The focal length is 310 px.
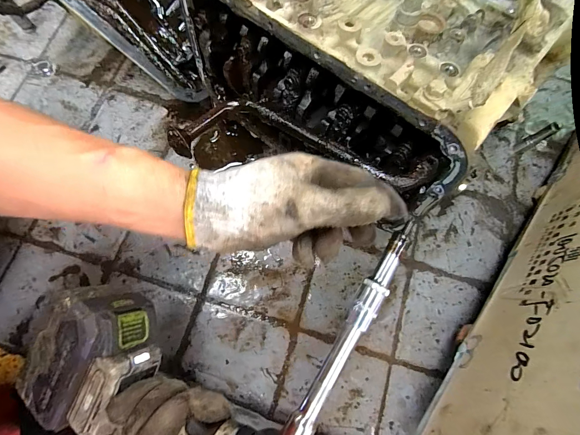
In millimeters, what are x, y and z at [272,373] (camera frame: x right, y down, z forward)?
(-27, 233, 467)

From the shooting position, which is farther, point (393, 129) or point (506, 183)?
point (506, 183)

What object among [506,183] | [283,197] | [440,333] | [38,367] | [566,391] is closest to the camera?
[283,197]

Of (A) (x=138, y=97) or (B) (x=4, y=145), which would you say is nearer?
(B) (x=4, y=145)

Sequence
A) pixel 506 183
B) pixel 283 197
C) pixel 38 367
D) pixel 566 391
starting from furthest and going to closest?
1. pixel 506 183
2. pixel 38 367
3. pixel 566 391
4. pixel 283 197

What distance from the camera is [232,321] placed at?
484mm

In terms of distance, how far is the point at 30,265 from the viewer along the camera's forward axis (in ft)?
1.628

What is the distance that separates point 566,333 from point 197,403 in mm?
341

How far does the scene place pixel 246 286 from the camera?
1.638 feet

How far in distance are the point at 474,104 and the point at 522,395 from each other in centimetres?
26.7

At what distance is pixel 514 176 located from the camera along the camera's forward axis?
569mm

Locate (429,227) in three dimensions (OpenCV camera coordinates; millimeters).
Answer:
(240, 18, 535)

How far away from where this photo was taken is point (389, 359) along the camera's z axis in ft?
1.561

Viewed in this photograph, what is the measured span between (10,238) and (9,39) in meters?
0.415

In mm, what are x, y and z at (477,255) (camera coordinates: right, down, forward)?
(314, 64, 525)

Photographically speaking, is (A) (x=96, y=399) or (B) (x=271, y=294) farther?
(B) (x=271, y=294)

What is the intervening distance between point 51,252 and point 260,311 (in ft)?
1.151

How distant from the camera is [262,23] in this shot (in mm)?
318

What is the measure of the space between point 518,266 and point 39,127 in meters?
0.570

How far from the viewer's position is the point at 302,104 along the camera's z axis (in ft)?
1.247

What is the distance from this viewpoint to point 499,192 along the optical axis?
559 mm

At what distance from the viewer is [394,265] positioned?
0.774 feet

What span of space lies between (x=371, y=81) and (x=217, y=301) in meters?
0.382
